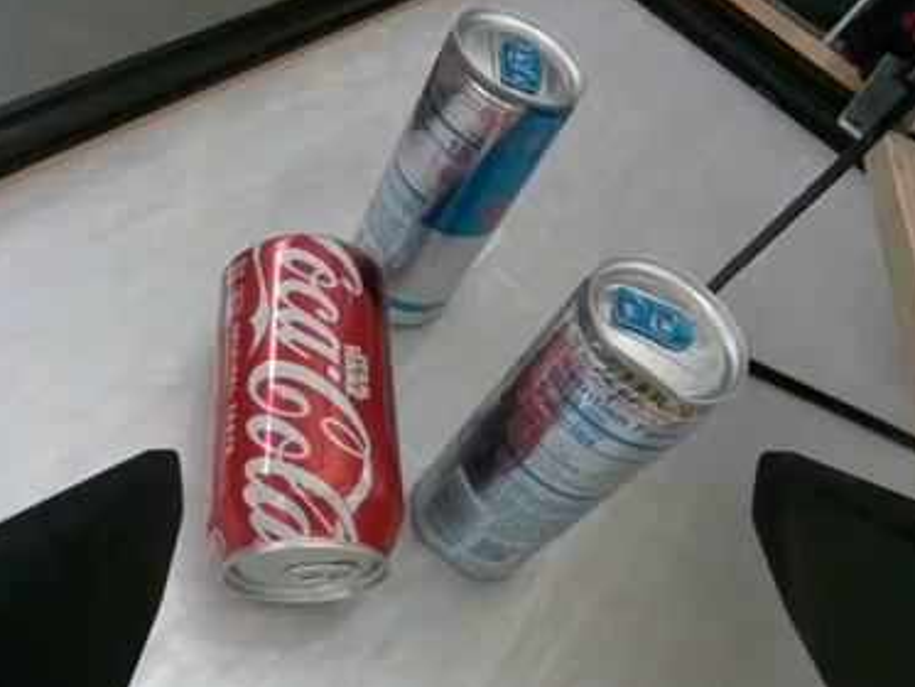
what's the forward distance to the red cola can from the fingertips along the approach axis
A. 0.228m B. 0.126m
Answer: B.
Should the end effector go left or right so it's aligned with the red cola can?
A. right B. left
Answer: B.
